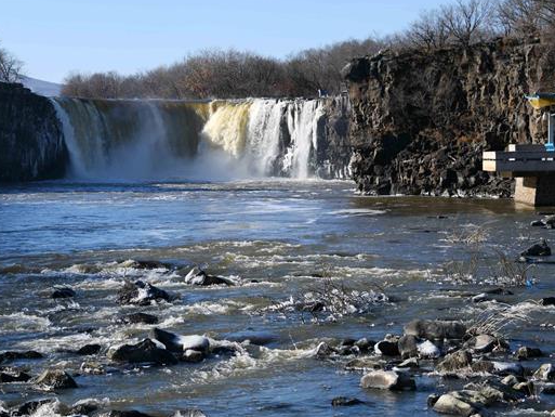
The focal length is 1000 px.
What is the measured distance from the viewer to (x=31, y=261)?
22.9 meters

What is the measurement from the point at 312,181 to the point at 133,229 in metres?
31.4

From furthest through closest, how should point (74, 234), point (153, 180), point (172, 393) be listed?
point (153, 180) > point (74, 234) > point (172, 393)

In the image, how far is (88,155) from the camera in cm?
6859

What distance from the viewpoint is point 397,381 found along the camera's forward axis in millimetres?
10784

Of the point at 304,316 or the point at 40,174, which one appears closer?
the point at 304,316

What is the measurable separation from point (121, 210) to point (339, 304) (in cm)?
2401

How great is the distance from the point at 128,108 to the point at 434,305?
5691 cm

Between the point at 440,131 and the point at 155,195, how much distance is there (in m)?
14.1

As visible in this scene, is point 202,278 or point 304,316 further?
point 202,278

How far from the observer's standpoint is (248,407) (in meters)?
10.3

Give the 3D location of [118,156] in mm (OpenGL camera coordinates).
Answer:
(-11106, 3634, -69567)

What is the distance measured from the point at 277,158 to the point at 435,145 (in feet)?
61.6

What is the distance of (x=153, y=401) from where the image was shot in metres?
10.6

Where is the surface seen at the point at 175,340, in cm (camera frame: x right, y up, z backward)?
(-133, -173, -1306)

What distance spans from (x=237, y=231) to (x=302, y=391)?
18.3 m

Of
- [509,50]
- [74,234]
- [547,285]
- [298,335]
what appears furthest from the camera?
[509,50]

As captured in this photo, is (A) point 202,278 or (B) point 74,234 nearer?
(A) point 202,278

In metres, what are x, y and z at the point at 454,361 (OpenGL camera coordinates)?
(2.00, -1.73, -11.57)

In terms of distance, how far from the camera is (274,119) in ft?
219

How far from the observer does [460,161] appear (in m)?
46.1

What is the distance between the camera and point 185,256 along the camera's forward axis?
23.4 meters

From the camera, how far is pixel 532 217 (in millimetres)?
32902
